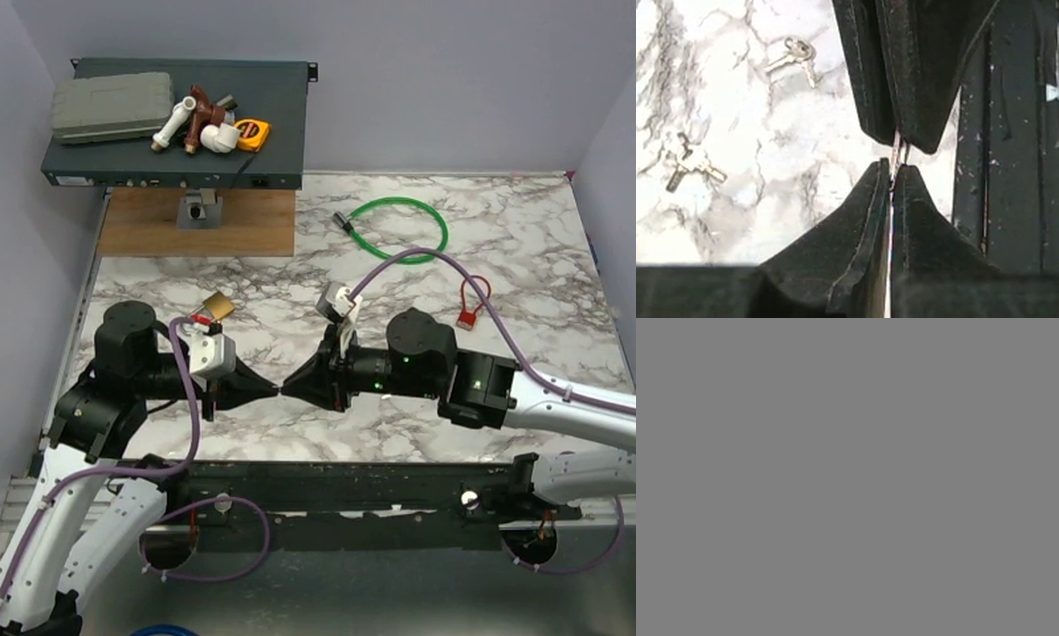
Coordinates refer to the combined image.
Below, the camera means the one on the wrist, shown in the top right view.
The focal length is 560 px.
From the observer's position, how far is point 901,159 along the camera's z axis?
5.79 inches

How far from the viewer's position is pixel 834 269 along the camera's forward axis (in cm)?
8.3

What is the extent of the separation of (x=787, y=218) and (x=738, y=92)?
12.1cm

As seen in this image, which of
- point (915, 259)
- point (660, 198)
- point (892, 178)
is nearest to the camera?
point (915, 259)

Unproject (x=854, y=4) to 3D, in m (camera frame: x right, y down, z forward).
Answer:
(0.002, -0.037, 0.130)

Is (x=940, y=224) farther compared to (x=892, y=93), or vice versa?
(x=892, y=93)

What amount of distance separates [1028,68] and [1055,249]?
0.520 feet

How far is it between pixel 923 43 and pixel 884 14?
1.2cm

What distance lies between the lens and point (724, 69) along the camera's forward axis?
1.607 feet

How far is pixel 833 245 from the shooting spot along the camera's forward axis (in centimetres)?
9.2

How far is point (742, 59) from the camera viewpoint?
0.49 meters

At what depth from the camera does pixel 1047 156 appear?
429 millimetres

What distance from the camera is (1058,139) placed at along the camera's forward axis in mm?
433

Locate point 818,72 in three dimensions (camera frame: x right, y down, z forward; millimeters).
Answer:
(-24, -75, 480)

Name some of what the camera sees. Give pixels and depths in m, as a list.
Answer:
- key (898, 147): 0.143 m

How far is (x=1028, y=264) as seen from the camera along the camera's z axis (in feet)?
1.31

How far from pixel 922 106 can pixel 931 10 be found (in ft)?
0.08

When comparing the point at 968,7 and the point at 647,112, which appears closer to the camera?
the point at 968,7
